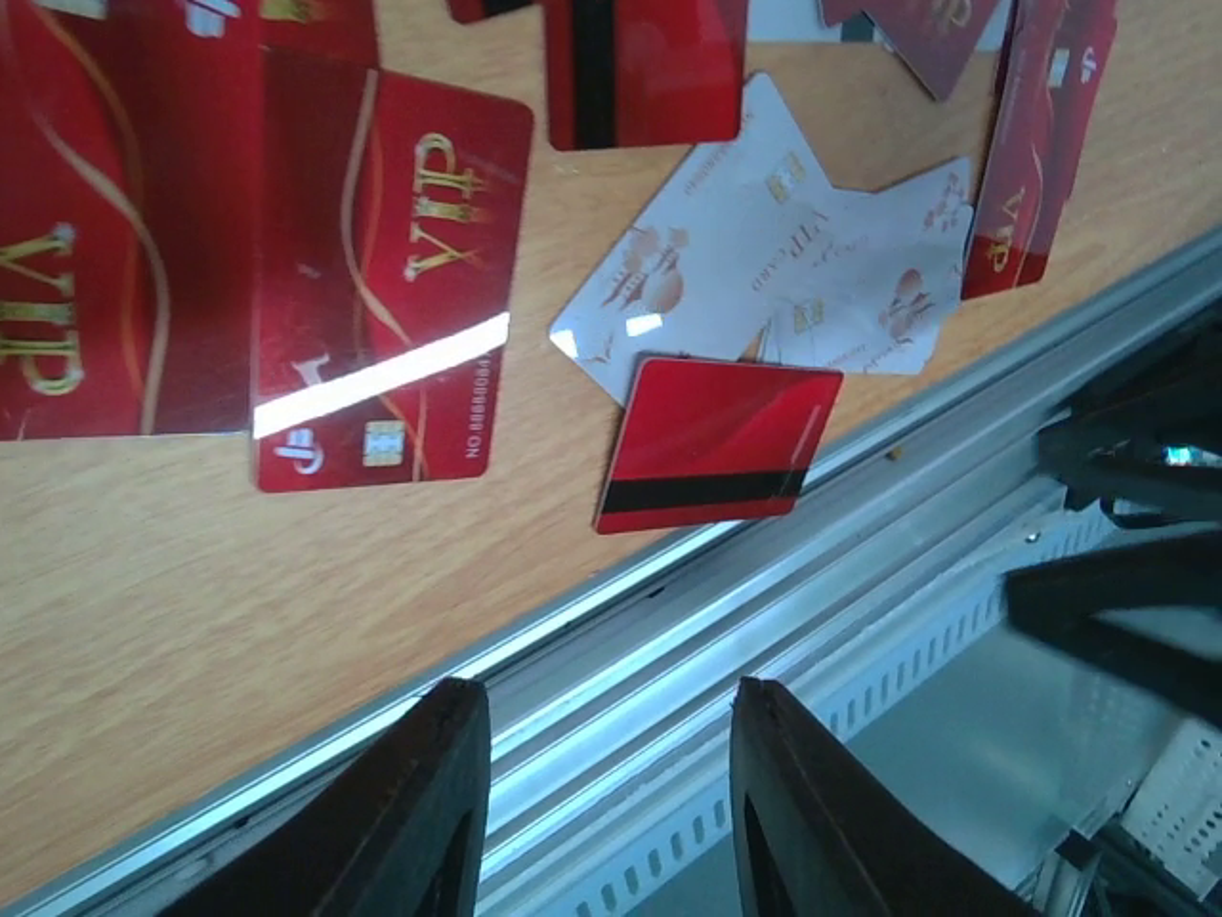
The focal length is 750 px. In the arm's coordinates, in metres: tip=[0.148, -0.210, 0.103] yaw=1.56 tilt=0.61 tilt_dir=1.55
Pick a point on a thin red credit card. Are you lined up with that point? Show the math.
Thin red credit card: pixel (642, 71)
Where the gripper would land if lowered straight down: (367, 449)
Error right in the picture ~ 0.072 m
Error up in the picture ~ 0.076 m
Picture right, in the arm's axes = (cos(yaw), sin(yaw)) = (cos(1.56), sin(1.56)) = (0.011, 1.000)
Picture up, in the arm's axes = (-sin(yaw), cos(yaw)) = (-1.000, 0.011)
Move = error right * picture right + error up * picture up = 0.072 * (0.011, 1.000) + 0.076 * (-1.000, 0.011) = (-0.075, 0.073) m
New position = tip + move = (0.148, -0.210) + (-0.075, 0.073) = (0.073, -0.137) m
Distance to move = sqrt((-0.075)**2 + 0.073**2) = 0.105 m
Lined up (within 0.02 m)? 0.105 >= 0.02, so no
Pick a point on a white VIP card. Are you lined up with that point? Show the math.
White VIP card: pixel (749, 211)
Where the gripper would land if lowered straight down: (367, 449)
Error right in the picture ~ 0.108 m
Error up in the picture ~ 0.042 m
Picture right, in the arm's axes = (cos(yaw), sin(yaw)) = (cos(1.56), sin(1.56)) = (0.011, 1.000)
Picture up, in the arm's axes = (-sin(yaw), cos(yaw)) = (-1.000, 0.011)
Move = error right * picture right + error up * picture up = 0.108 * (0.011, 1.000) + 0.042 * (-1.000, 0.011) = (-0.041, 0.108) m
New position = tip + move = (0.148, -0.210) + (-0.041, 0.108) = (0.107, -0.102) m
Distance to move = sqrt((-0.041)**2 + 0.108**2) = 0.116 m
Lined up (within 0.02 m)? 0.116 >= 0.02, so no
